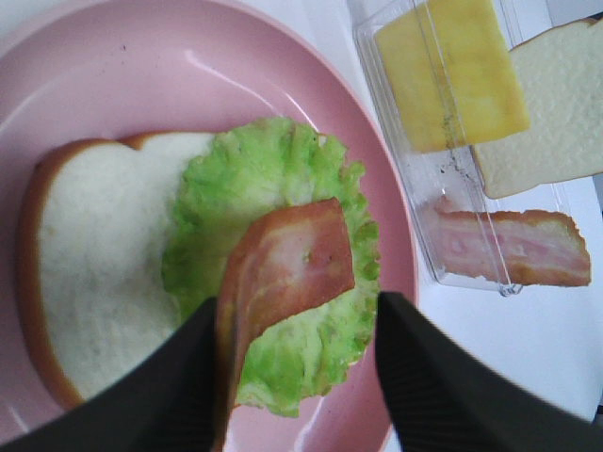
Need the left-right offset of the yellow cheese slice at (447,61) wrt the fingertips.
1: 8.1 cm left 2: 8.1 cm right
2
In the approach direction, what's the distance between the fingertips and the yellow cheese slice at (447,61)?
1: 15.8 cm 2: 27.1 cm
1
